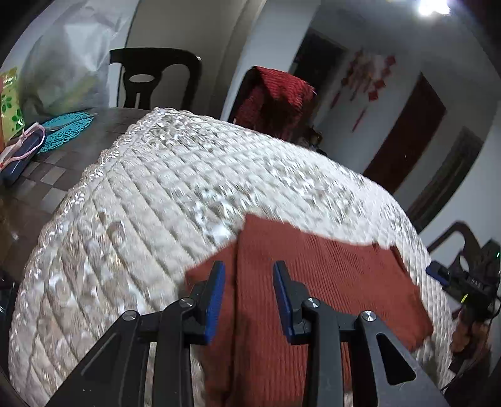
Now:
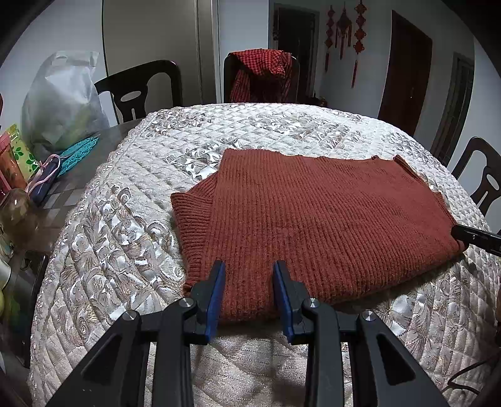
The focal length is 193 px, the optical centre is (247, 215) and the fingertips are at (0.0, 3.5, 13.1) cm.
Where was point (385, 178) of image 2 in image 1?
[381, 272]
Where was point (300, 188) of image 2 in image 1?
[313, 281]
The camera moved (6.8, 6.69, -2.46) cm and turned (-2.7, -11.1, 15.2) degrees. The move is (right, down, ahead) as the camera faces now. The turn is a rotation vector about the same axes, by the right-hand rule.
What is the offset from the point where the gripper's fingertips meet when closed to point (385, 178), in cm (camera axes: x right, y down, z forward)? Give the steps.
Same point in image 1: (381, 272)
Lens distortion: too large to triangulate
Depth ≈ 21.3 cm
Right of the camera ≈ 19.0 cm
Down from the camera ≈ -5.1 cm
Offset = (right, down, depth) - fingertips = (19.0, -5.1, 21.3) - (0.0, 3.5, 13.1) = (19.0, -8.6, 8.2) cm
Between the fingers? no
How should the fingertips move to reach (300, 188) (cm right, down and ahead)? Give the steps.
Same point in image 1: (313, 281)
Lens distortion: too large to triangulate
Depth ≈ 18.7 cm
Right of the camera = (x - centre x) × depth / focal length = (300 - 247) × 18.7 / 193 = 5.1 cm
Down from the camera = (y - centre y) × depth / focal length = (188 - 215) × 18.7 / 193 = -2.6 cm
Offset = (right, down, depth) - fingertips = (5.1, -2.6, 18.7) - (0.0, 3.5, 13.1) = (5.1, -6.1, 5.6) cm
Between the fingers? no
